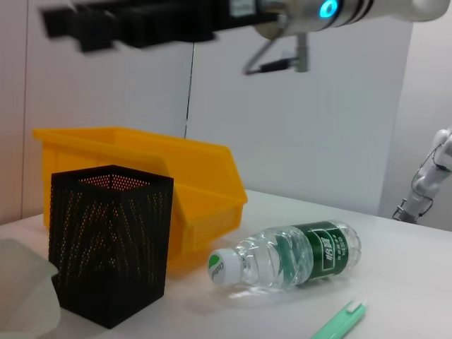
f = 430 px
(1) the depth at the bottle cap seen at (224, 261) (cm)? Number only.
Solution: 38.8
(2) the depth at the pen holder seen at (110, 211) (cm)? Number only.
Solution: 32.2
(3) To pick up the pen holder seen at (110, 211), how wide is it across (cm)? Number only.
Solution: 9.7
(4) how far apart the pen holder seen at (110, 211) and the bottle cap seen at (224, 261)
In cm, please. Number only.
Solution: 12.0
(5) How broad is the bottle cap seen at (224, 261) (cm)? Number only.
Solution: 3.2
